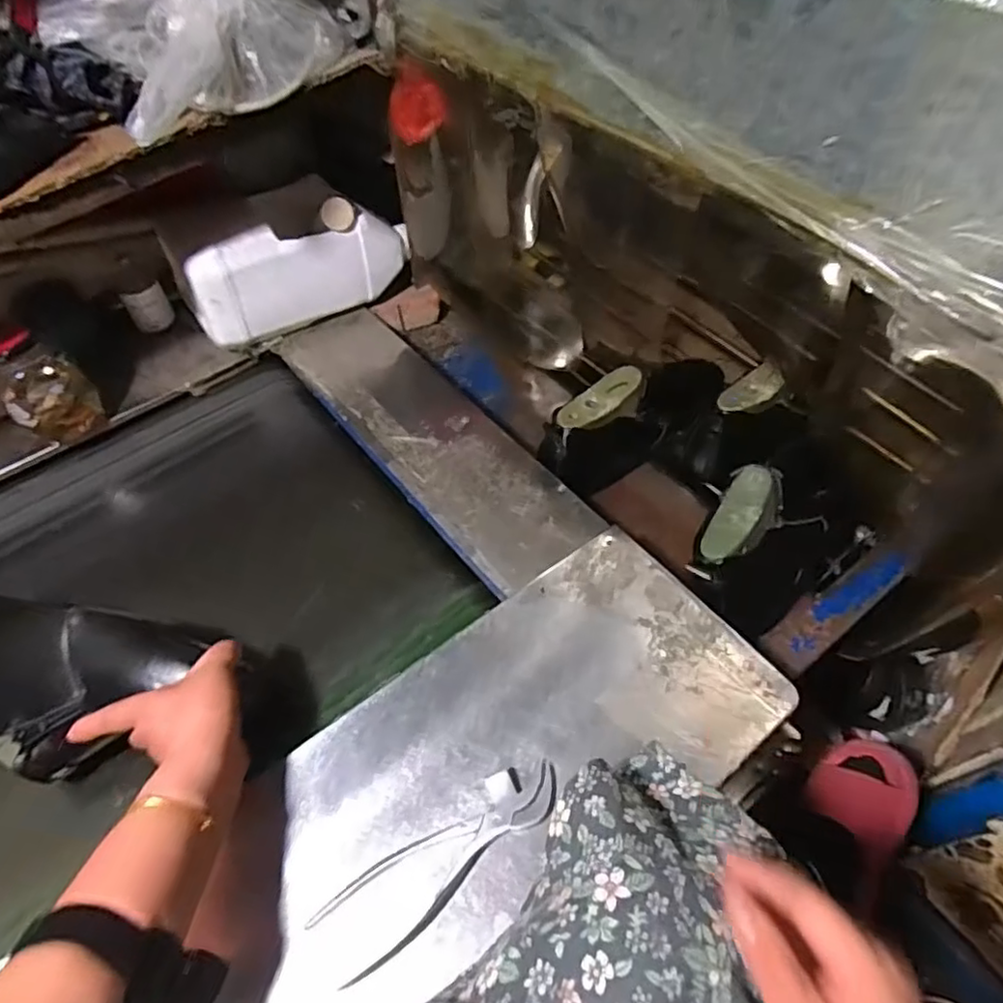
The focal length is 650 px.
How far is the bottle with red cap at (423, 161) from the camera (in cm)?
76.6
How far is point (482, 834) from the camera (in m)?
0.46
